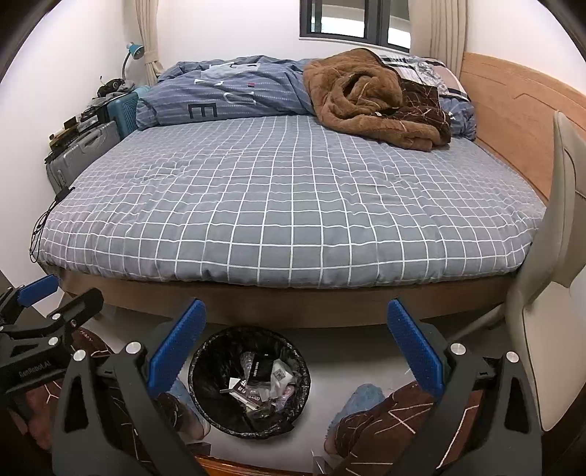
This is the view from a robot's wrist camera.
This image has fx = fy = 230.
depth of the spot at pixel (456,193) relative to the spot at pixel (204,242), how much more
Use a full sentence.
The spot at pixel (456,193) is farther from the camera than the spot at pixel (204,242) by 12.7 cm.
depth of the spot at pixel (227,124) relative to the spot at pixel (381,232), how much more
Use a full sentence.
The spot at pixel (227,124) is farther from the camera than the spot at pixel (381,232) by 51.0 cm.
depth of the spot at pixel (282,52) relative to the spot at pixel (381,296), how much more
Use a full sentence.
The spot at pixel (282,52) is farther from the camera than the spot at pixel (381,296) by 60.9 cm.
